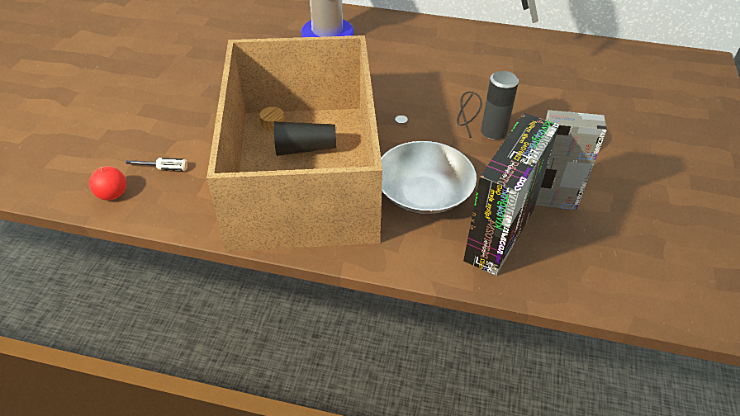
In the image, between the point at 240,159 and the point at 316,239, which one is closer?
the point at 316,239

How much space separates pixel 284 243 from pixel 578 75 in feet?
2.631

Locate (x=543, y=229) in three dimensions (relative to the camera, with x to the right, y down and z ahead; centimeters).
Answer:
(30.2, 3.7, 105.9)

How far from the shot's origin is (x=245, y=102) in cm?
125.0

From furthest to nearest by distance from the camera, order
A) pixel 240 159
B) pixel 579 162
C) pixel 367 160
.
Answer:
1. pixel 240 159
2. pixel 367 160
3. pixel 579 162

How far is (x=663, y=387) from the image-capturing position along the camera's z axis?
5.306 ft

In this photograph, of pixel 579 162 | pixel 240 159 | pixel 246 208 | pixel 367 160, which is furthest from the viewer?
pixel 240 159

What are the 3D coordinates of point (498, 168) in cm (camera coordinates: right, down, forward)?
(18.5, -5.7, 87.7)

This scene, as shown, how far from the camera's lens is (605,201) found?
110.6 centimetres

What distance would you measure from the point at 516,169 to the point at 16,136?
982mm

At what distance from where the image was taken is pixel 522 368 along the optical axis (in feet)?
5.418

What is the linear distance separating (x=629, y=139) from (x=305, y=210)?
0.697m

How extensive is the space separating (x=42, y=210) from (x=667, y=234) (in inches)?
43.25

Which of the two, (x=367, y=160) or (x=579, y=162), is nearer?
(x=579, y=162)

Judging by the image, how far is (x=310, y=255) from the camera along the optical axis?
101.4 cm

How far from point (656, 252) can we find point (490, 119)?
38.7 cm

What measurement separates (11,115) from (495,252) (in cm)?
102.2

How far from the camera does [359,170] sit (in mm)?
909

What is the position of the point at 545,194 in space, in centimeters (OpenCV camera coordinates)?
(31.0, -2.4, 107.4)

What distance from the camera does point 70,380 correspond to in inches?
29.00

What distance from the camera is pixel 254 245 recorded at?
1.013 m

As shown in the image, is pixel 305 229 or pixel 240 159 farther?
pixel 240 159

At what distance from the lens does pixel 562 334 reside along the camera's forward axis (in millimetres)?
1725
